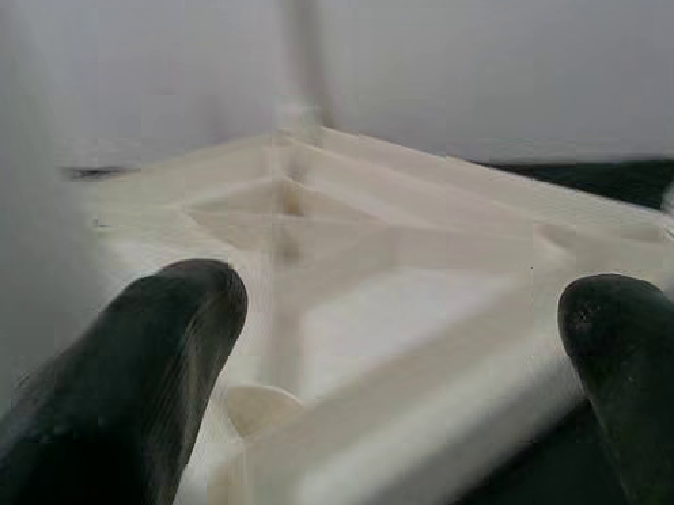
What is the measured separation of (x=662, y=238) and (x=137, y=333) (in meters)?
0.333

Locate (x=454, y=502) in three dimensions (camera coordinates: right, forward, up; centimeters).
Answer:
(4.6, 21.6, -9.9)

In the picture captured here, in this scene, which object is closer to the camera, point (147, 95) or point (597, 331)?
point (597, 331)

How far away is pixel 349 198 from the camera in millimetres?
438

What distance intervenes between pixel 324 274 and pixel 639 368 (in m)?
0.279

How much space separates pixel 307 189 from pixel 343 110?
0.820ft

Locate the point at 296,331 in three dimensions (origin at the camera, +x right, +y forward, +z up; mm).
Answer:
(-22, 305, -43)

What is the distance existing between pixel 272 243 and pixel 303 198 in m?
0.076

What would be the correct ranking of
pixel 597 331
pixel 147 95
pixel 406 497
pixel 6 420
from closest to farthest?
pixel 6 420 < pixel 597 331 < pixel 406 497 < pixel 147 95

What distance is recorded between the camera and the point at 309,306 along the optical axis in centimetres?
33.3

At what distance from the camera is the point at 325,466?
0.198 meters

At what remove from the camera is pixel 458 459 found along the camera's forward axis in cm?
21.2

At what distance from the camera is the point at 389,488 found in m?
0.196

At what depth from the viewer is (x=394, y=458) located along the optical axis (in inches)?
7.88

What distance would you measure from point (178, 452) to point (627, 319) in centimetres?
6.7

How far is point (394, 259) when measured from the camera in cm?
38.2

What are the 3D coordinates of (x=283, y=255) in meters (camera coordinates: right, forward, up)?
(-0.035, 0.367, -0.002)

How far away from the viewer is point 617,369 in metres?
0.083

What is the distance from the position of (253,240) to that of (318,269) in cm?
6.5

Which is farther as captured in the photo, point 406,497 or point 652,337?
point 406,497

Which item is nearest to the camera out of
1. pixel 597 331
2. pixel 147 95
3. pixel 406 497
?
pixel 597 331

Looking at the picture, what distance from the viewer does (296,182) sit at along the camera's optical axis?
48.3 centimetres

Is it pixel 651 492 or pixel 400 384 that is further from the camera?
pixel 400 384
